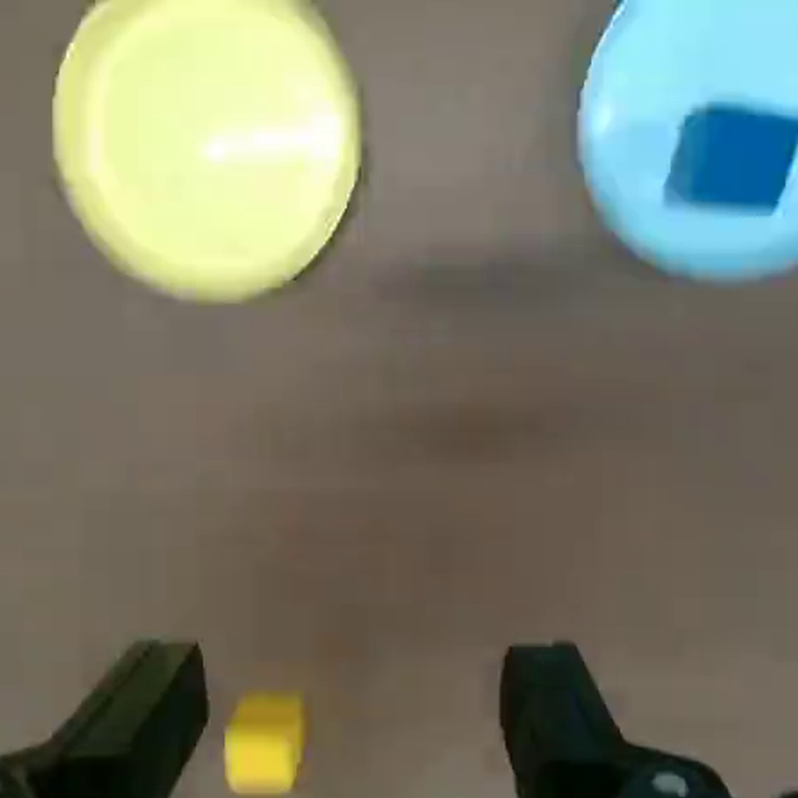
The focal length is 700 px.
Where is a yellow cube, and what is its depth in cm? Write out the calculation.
Location: (266, 727)
Edge pixels: (225, 744), (302, 744)
Size in the image = 302 - 225 = 77 px
True size: about 5.9 cm
Depth = focal length * true size / size in the image = 700 * 5.9 / 77 = 53.6 cm
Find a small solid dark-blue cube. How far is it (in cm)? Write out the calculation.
Location: (734, 153)
Edge pixels: (676, 149), (789, 169)
Size in the image = sqrt((789 - 676)^2 + (169 - 149)^2) = 115 px
True size: about 6.1 cm
Depth = focal length * true size / size in the image = 700 * 6.1 / 115 = 37.1 cm
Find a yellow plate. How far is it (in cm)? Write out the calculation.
Location: (207, 135)
Edge pixels: (56, 150), (358, 150)
Size in the image = 358 - 56 = 302 px
True size: about 18.6 cm
Depth = focal length * true size / size in the image = 700 * 18.6 / 302 = 43.1 cm
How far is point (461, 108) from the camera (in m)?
0.415
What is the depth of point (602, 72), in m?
0.392
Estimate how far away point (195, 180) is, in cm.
43.2
